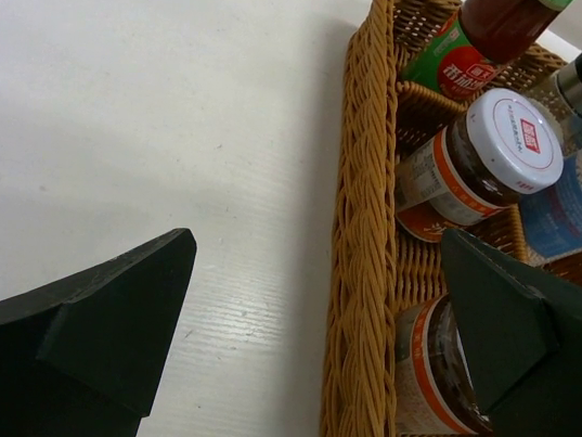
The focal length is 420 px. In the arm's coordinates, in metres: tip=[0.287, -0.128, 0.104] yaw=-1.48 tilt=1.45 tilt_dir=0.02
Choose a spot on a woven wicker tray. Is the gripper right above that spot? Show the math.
Woven wicker tray: at (386, 272)
Spot straight below the gripper: (235, 306)
Offset right in the picture ≈ 0.052 m
Offset up in the picture ≈ 0.007 m
Picture right, in the arm's axes = (cos(yaw), sin(yaw)) = (cos(-1.48), sin(-1.48)) = (0.091, -0.996)
Picture up, in the arm's axes = (-sin(yaw), cos(yaw)) = (0.996, 0.091)
Move = offset right × picture right + offset up × picture up = 0.052 × (0.091, -0.996) + 0.007 × (0.996, 0.091) = (0.012, -0.051) m
Target = tip + move = (0.287, -0.128) + (0.012, -0.051) = (0.299, -0.179) m
Distance to move = √(0.012² + (-0.051)²) = 0.052 m
Lined up (within 0.02 m)? 0.052 ≥ 0.02, so no
